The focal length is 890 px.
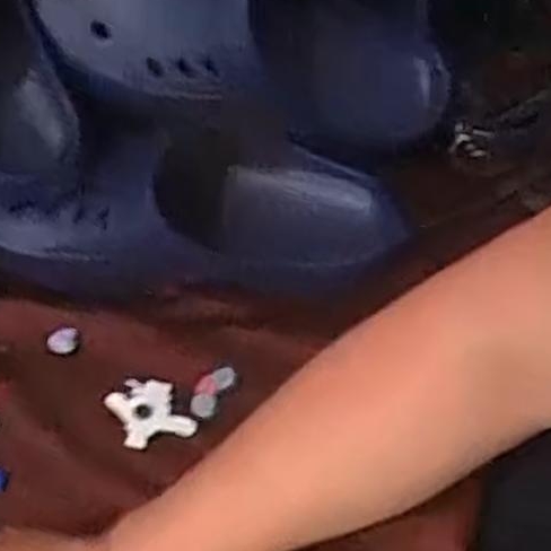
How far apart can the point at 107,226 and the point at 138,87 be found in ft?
0.29

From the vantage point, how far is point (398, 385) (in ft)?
1.25

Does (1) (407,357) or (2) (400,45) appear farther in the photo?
(2) (400,45)

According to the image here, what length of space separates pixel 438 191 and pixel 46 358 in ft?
0.93

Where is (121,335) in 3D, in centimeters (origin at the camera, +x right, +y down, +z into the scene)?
(-10.1, 4.0, 59.5)

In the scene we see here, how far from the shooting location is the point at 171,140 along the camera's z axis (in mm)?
563

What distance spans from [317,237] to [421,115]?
0.364 feet

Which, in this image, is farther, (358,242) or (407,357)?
(358,242)

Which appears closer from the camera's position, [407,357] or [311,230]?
[407,357]

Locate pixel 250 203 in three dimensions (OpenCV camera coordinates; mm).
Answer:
(-16, -46, 578)

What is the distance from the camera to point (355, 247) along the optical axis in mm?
592

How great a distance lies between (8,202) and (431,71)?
0.952ft

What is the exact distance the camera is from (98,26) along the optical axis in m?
0.55

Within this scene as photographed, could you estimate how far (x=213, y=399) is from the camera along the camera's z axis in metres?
0.57

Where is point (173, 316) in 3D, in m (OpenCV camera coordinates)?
(-0.067, 0.028, 0.597)

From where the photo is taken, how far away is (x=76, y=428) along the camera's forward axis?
57.2cm

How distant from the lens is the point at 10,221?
0.58 m

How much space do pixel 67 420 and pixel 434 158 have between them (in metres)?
0.30

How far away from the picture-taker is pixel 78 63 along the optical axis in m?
0.56

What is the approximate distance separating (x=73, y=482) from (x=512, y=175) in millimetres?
355

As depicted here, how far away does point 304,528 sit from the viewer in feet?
1.34
